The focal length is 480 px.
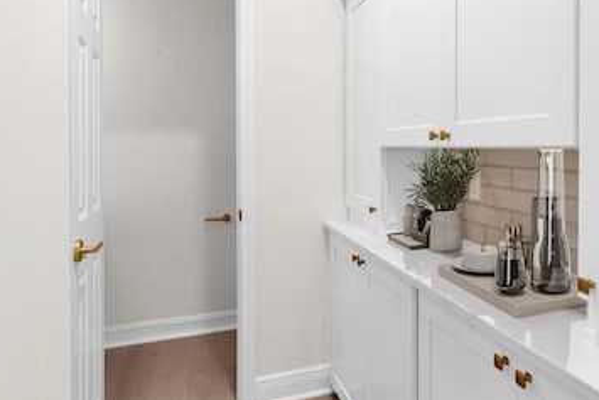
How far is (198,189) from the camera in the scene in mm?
3500

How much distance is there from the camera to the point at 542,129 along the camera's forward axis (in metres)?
1.02

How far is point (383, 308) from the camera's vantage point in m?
1.75

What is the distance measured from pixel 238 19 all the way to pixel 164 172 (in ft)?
4.61

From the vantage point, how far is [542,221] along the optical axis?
1132 mm

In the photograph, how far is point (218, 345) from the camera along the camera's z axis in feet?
10.9

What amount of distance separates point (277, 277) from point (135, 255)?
1.32m

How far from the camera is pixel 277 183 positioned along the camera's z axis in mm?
2480

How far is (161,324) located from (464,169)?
245 cm

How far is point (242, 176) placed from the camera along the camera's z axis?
96.5 inches

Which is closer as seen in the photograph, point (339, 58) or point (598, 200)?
point (598, 200)

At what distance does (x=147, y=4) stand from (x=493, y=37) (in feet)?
8.98

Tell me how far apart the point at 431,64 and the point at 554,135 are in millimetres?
687

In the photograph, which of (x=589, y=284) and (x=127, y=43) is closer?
(x=589, y=284)

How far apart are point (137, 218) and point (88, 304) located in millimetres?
1529

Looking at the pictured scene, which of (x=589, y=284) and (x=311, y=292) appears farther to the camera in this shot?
(x=311, y=292)

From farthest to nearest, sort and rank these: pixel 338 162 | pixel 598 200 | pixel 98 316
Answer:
pixel 338 162, pixel 98 316, pixel 598 200

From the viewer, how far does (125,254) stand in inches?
135

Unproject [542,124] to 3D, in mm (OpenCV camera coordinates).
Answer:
(565, -176, 1022)

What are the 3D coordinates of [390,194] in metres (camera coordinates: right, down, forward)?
(0.42, -0.03, 2.12)

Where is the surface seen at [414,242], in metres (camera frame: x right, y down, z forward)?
(0.46, 0.17, 1.87)

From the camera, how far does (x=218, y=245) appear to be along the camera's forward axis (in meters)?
3.56

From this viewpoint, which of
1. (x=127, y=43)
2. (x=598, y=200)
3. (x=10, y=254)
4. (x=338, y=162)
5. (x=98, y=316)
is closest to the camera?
(x=10, y=254)
